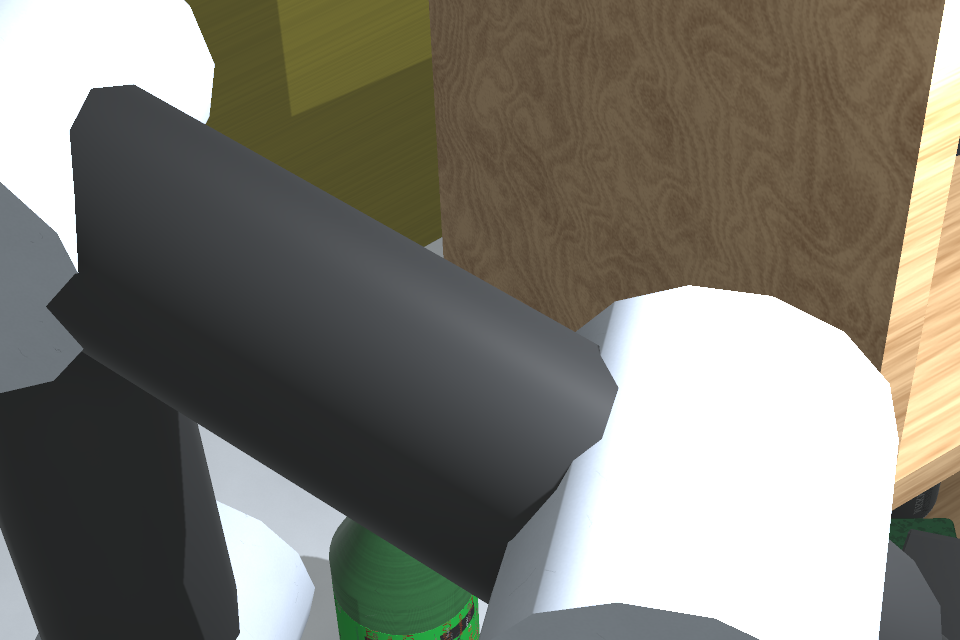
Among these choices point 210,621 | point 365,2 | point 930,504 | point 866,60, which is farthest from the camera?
point 365,2

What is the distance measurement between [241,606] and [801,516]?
32.7cm

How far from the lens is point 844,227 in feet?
1.954

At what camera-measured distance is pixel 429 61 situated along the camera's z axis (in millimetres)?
1379

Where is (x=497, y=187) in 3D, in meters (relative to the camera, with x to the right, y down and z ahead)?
(0.007, -0.057, 0.805)

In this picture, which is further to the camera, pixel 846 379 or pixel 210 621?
pixel 210 621

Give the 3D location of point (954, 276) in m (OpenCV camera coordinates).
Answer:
(0.187, -0.017, 0.741)

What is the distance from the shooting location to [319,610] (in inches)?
38.15

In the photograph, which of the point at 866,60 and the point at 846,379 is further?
the point at 866,60

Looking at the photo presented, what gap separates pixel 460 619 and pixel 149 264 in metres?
0.379

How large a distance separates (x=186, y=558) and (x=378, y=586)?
172 millimetres

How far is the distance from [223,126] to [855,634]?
90.7cm

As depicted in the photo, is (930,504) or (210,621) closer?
(210,621)

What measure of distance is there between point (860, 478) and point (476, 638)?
1.393 feet

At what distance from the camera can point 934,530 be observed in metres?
0.934

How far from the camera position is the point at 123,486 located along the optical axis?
0.610 m

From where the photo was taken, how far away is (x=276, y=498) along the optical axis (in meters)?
1.024

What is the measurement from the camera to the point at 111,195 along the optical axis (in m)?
0.503

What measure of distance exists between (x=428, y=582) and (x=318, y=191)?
1.089 ft

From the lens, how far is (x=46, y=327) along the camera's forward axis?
1.717 ft

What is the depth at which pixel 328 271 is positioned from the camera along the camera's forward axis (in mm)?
488

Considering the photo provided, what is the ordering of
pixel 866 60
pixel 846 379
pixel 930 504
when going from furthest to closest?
pixel 930 504 → pixel 866 60 → pixel 846 379

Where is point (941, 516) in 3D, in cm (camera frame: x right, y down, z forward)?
(24.1, 10.3, 98.0)
